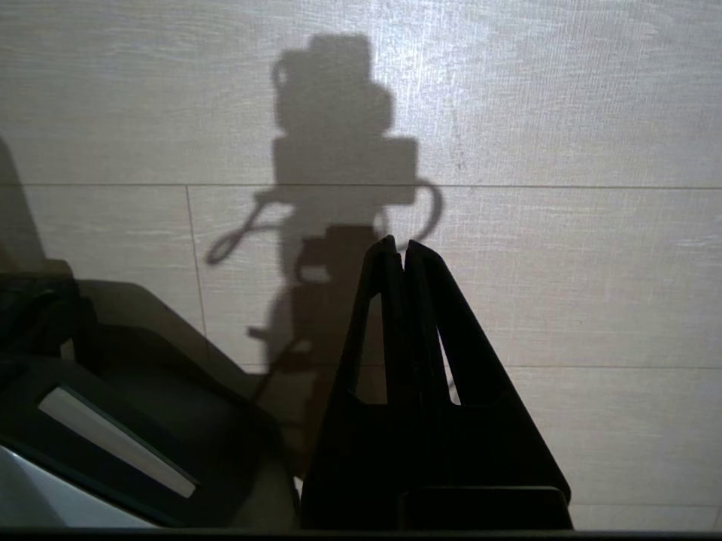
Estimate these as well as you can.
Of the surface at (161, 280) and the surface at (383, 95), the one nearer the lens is the surface at (383, 95).
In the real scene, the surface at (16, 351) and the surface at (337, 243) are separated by 282mm, point to point.
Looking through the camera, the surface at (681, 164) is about 436mm away.
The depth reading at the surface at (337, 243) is 477mm.
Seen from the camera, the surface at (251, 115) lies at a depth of 434mm.
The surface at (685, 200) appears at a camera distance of 448mm.
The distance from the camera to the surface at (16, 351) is 390mm.
